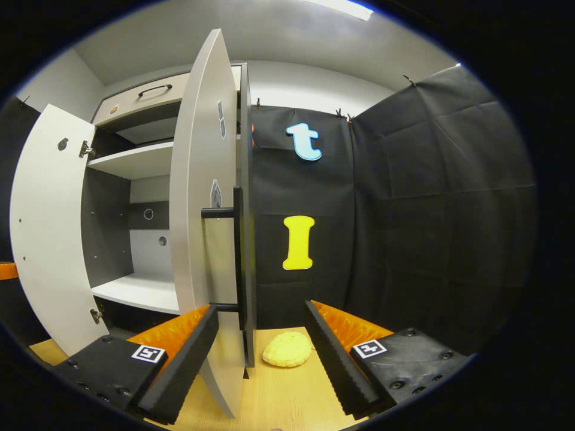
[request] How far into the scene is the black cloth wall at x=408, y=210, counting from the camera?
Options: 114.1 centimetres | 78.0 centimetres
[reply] 78.0 centimetres
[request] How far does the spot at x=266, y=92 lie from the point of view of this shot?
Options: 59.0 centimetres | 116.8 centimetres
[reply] 116.8 centimetres
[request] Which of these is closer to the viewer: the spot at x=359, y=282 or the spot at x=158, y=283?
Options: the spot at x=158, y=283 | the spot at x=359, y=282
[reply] the spot at x=158, y=283
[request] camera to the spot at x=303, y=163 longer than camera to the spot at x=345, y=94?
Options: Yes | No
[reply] No
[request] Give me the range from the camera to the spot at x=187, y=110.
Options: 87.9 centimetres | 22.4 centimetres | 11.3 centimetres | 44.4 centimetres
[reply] 11.3 centimetres
